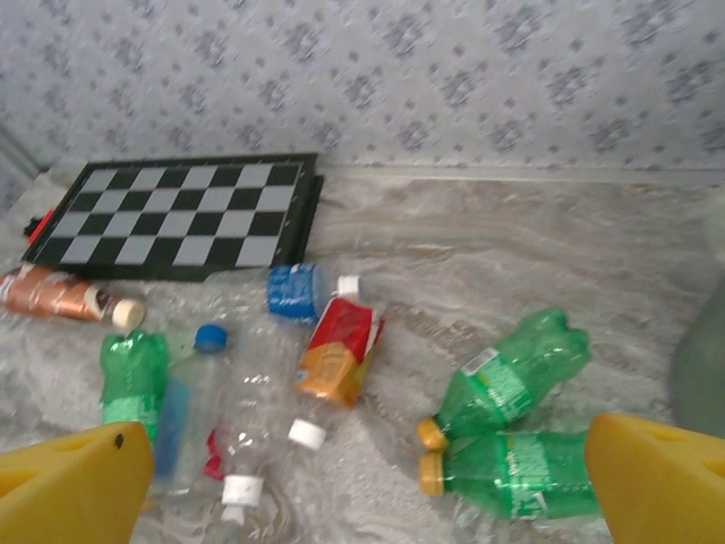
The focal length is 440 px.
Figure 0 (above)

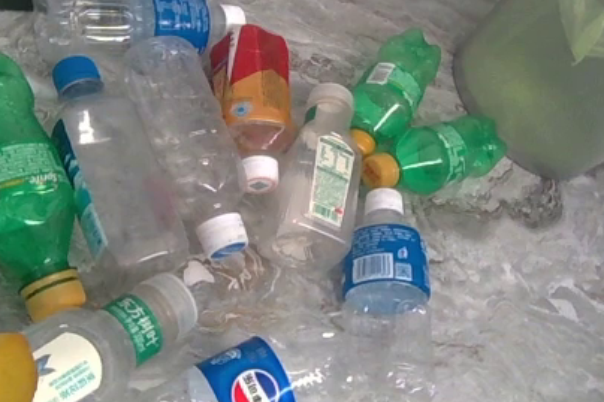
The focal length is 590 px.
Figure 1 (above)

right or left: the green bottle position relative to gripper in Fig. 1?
left

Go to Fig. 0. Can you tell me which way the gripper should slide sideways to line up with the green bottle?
right

